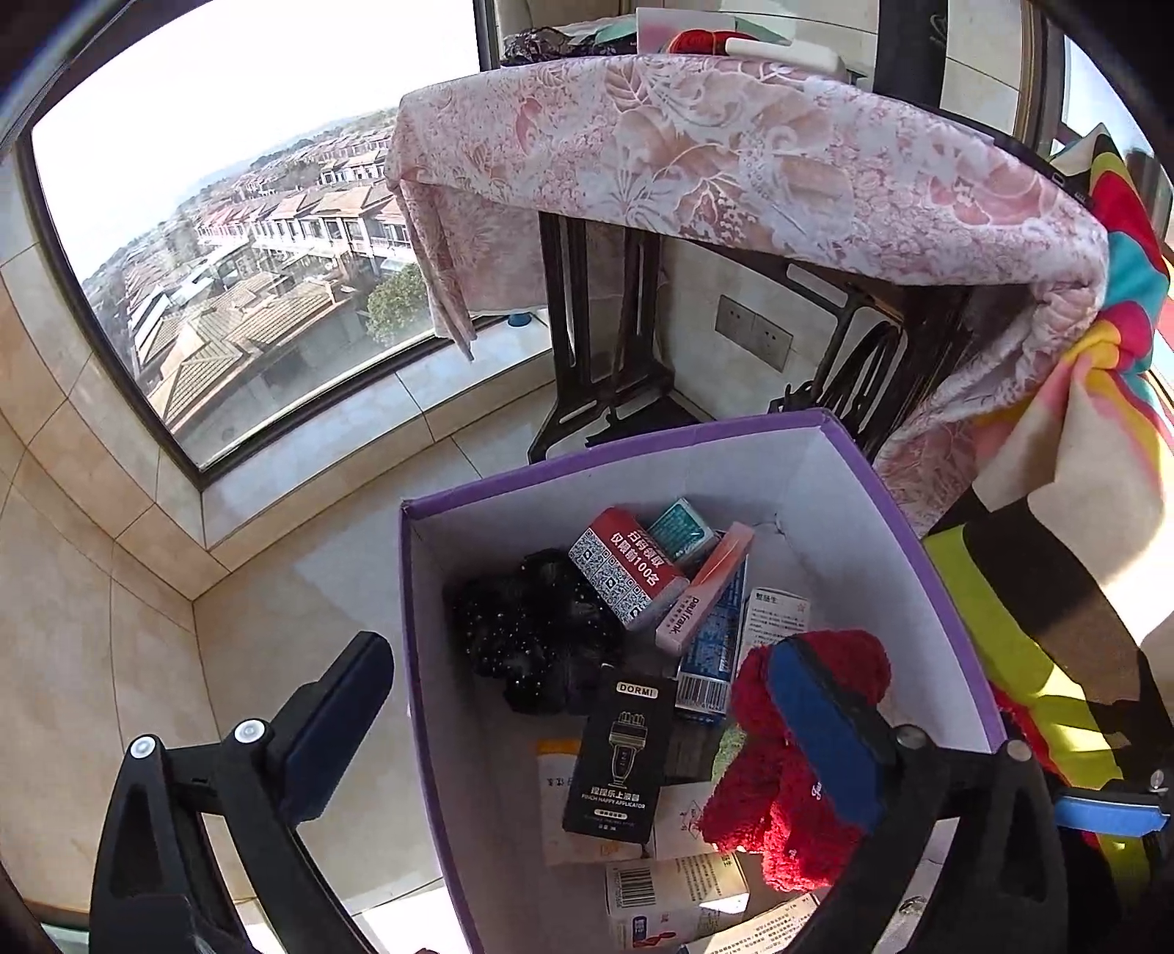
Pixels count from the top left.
Q: Any idea how far the red carton at (621, 561) is from the pink floral cloth at (768, 157) in millimeters? No need to be exact.
A: Roughly 232 millimetres
Q: What size is the red carton along its longest edge in millimeters? No need to be exact.
A: Roughly 61 millimetres
Q: How wide is the red carton where the fingers would close on it in millimeters? No need to be exact.
A: Roughly 39 millimetres
